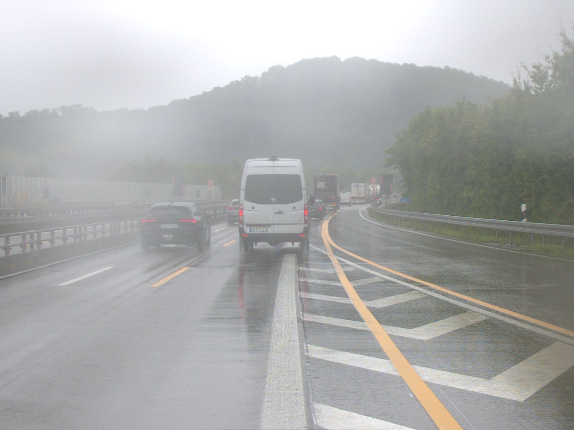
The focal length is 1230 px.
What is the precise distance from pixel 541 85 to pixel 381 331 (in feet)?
139

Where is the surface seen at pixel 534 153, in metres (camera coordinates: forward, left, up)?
(49.54, -9.99, 2.48)

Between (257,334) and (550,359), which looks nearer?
(550,359)

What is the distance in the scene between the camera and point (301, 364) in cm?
1145

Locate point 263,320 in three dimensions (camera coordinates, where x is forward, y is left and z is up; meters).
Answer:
(33.26, 0.64, -2.85)

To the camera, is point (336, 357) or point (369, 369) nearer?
point (369, 369)

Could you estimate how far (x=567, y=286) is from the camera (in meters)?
26.9

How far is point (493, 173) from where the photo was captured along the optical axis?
210 feet

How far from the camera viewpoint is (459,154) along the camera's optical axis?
74.7m

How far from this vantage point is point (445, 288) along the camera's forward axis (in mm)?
21004

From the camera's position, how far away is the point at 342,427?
322 inches

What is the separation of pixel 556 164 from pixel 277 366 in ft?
129

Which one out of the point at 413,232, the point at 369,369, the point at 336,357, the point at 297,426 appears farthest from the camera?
the point at 413,232

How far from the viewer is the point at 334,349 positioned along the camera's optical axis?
12.4m

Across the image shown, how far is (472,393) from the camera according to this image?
32.0 feet

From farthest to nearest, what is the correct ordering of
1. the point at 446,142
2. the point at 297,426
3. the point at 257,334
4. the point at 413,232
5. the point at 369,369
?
the point at 446,142, the point at 413,232, the point at 257,334, the point at 369,369, the point at 297,426

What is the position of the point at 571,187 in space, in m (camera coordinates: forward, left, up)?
(45.73, -10.60, 1.00)

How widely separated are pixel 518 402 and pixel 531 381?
2.93 feet

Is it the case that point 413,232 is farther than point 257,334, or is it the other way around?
point 413,232

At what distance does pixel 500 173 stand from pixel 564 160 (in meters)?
12.6

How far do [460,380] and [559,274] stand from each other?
17.1 m

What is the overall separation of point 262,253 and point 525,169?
81.7 feet

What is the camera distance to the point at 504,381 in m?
10.2
